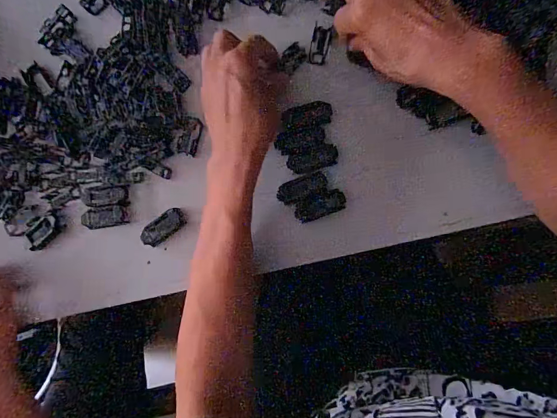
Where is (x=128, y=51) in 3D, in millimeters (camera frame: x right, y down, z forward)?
(-164, -173, 367)

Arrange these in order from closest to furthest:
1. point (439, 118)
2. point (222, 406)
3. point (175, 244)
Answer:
point (222, 406)
point (439, 118)
point (175, 244)

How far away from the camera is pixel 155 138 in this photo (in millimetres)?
359

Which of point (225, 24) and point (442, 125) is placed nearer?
point (442, 125)

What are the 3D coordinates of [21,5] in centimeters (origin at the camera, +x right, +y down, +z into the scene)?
(-31.0, -24.5, 40.3)

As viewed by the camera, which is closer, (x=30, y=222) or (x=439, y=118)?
(x=439, y=118)

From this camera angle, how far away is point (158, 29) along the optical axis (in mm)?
368

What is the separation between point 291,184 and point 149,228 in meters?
0.155

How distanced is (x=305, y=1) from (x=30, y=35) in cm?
32.3

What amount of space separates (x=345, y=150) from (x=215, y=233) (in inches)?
6.18

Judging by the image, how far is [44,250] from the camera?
1.212ft

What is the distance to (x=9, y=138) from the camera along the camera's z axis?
0.377 meters

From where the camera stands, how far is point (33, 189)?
37.7 centimetres

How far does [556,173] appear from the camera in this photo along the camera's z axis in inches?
12.21

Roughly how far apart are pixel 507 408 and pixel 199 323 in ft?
0.763

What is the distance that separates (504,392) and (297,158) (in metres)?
0.274

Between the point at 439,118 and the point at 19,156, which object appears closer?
the point at 439,118

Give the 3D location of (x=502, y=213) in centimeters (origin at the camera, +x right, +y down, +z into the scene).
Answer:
(20.8, 0.4, 31.9)

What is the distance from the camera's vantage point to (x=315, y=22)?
1.148 ft

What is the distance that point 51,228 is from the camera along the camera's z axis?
0.363m

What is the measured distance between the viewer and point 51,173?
0.377 meters

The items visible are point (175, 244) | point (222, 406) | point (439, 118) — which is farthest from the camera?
point (175, 244)

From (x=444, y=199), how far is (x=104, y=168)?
354 millimetres
